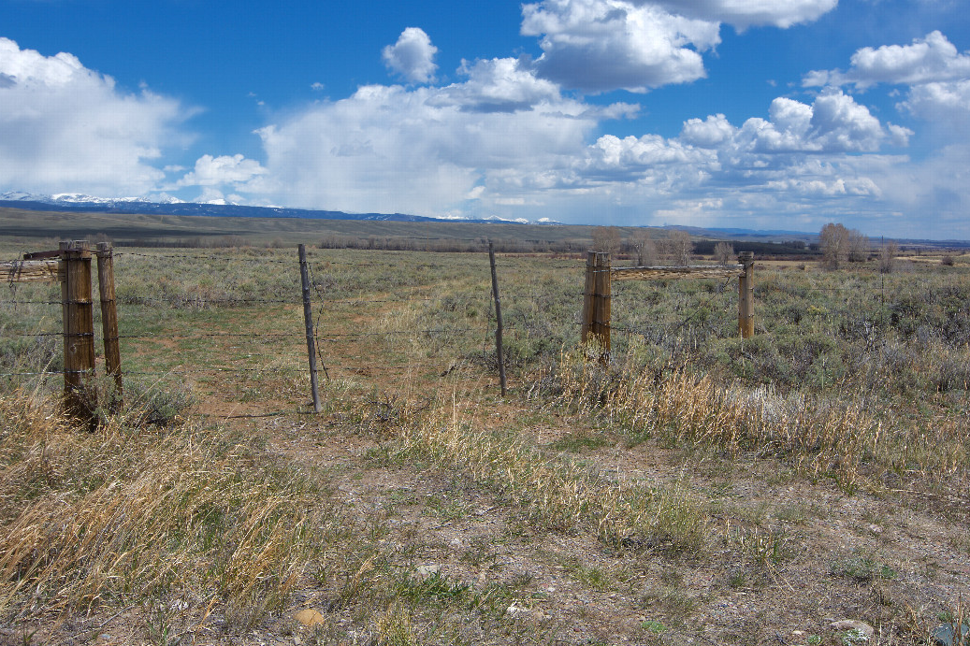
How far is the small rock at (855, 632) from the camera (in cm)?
351.6
